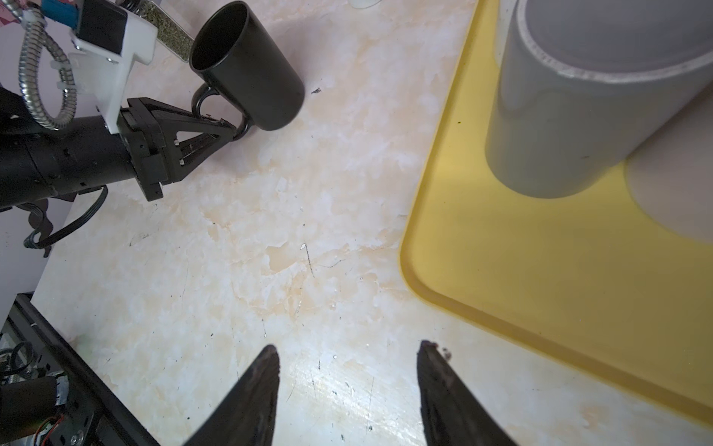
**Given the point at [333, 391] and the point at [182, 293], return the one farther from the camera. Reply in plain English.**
The point at [182, 293] sits farther back.

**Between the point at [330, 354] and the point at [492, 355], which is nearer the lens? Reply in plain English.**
Closer: the point at [492, 355]

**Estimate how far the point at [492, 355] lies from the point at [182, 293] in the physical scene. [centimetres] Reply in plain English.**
Around 34.2 cm, point to point.

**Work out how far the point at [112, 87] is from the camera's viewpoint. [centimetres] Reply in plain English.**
It's 19.5 cm away.

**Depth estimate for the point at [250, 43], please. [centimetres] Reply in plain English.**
Approximately 23.2 cm.

